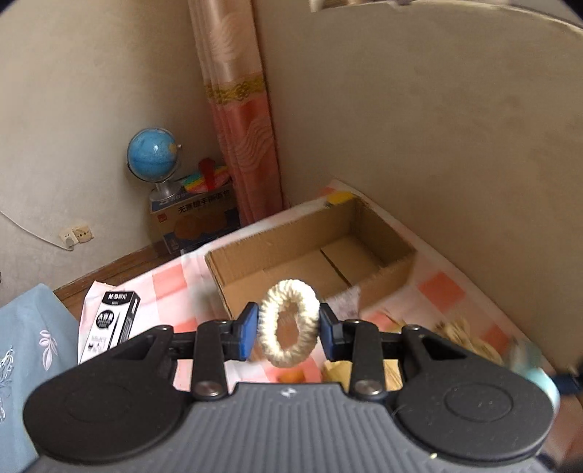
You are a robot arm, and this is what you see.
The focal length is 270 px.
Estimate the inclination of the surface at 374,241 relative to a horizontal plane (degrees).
84°
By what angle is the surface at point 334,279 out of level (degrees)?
2°
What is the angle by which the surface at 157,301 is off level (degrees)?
0°
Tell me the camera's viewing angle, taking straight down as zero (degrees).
49°
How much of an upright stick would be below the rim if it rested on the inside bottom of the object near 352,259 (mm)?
62 mm
